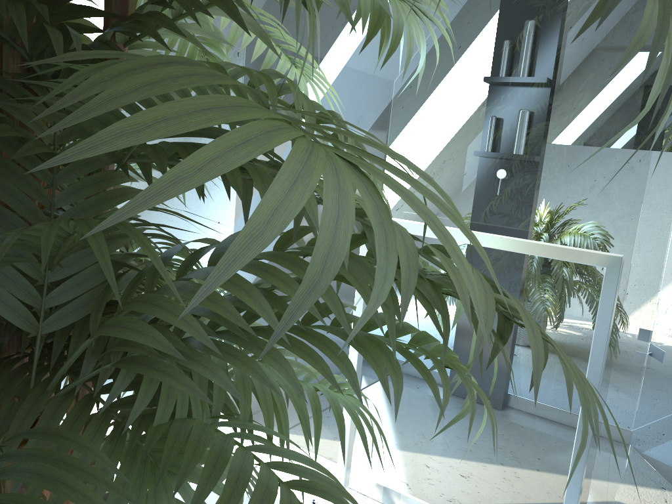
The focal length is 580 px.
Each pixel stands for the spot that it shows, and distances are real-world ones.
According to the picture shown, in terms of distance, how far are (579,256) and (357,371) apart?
66 centimetres

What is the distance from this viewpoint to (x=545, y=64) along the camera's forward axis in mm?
1372

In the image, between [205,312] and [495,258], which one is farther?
[495,258]

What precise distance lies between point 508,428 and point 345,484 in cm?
49

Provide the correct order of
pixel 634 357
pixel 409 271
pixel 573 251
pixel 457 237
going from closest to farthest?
1. pixel 409 271
2. pixel 573 251
3. pixel 457 237
4. pixel 634 357

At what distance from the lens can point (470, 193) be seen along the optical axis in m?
1.50

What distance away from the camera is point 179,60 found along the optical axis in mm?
226

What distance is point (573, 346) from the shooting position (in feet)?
4.57

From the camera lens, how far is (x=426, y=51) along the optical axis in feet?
5.04

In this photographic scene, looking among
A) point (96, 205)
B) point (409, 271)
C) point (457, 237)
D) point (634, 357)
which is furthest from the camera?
point (634, 357)

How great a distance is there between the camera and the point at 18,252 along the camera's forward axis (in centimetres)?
42

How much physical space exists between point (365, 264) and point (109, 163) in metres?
0.23

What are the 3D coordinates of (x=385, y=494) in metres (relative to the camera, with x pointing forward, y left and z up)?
(1.73, -0.15, -0.72)

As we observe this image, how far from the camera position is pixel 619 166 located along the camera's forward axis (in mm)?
1305

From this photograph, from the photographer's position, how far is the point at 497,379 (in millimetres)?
1508

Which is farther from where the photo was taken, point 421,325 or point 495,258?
point 421,325

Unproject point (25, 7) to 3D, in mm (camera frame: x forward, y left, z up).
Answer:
(421, 225, 177)

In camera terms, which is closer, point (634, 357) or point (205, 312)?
point (205, 312)

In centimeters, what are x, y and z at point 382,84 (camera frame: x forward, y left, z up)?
(162, -13, 47)

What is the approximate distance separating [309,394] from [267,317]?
17 centimetres

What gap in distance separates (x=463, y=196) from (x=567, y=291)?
35cm

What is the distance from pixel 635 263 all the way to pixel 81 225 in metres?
2.27

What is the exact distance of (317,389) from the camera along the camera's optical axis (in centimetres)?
59
